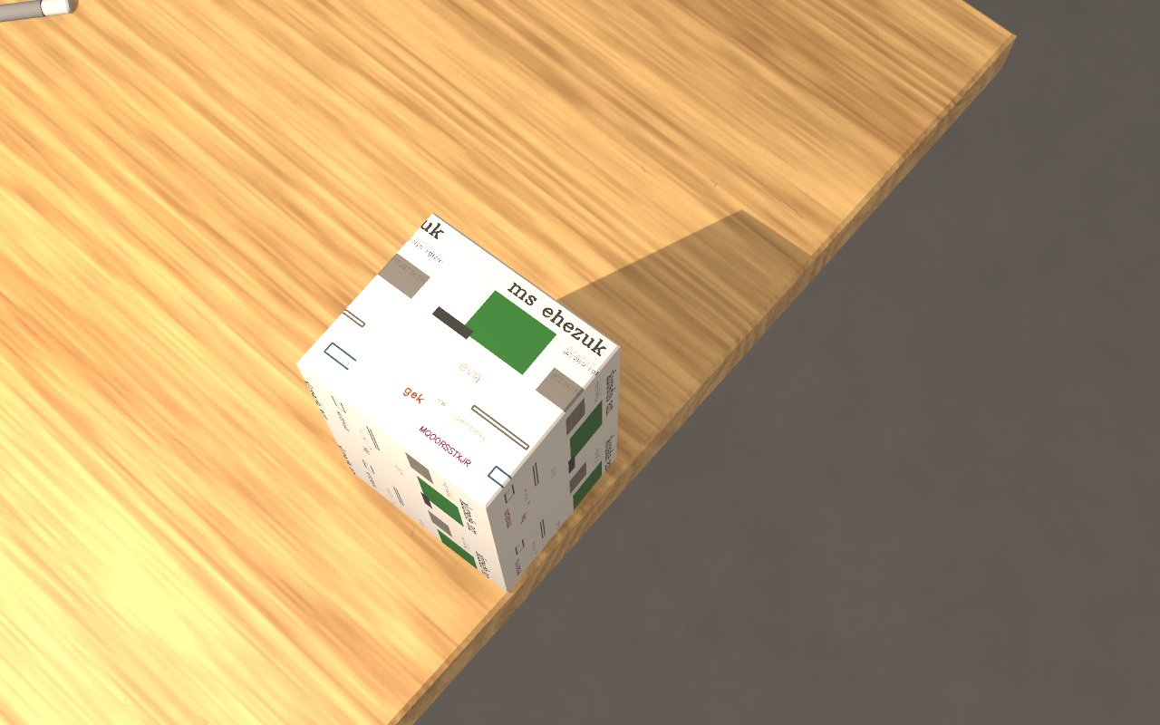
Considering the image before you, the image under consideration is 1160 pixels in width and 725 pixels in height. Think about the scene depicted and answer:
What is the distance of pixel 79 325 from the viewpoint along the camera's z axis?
0.596 meters

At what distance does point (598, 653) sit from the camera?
1.282 metres

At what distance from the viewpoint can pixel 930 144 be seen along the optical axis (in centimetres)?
64.6

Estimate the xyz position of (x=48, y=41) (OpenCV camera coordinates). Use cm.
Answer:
(-23.1, -13.9, 64.5)

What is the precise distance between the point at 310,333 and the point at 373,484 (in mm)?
73

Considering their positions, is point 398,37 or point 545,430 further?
point 398,37

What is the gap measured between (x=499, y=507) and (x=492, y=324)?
0.188 ft

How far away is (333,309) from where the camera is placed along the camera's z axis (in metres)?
0.597

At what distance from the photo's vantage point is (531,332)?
0.467m

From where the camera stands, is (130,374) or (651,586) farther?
(651,586)

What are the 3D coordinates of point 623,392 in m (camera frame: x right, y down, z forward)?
(0.017, 0.012, 0.583)

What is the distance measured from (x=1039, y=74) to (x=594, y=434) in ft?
3.678

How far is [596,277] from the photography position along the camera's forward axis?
1.973 feet

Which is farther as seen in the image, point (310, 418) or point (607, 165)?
point (607, 165)

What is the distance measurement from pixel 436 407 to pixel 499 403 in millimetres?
20

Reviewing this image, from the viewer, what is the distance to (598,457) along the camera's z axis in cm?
54.3

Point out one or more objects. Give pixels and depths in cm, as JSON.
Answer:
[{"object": "box", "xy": [468, 399], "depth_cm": 45.9}]

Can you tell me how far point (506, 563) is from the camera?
520 mm
